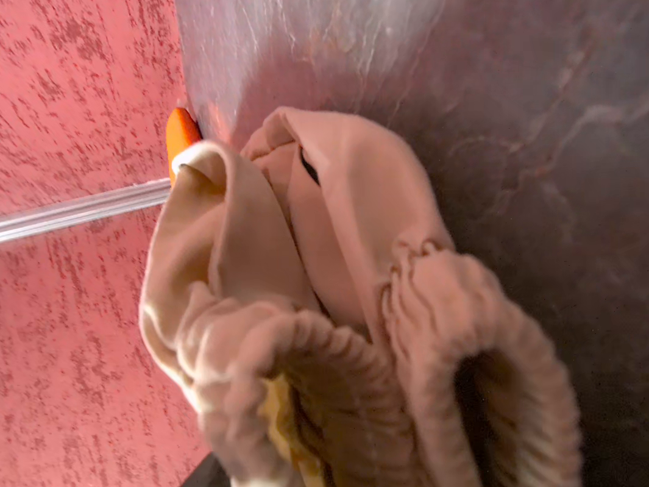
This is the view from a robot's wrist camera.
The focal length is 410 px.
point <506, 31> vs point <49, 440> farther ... Point <49, 440>.
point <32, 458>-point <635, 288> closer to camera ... Point <635, 288>.
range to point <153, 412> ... 841 mm.
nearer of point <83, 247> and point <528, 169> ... Point <528, 169>.
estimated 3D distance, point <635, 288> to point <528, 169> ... 28 mm.
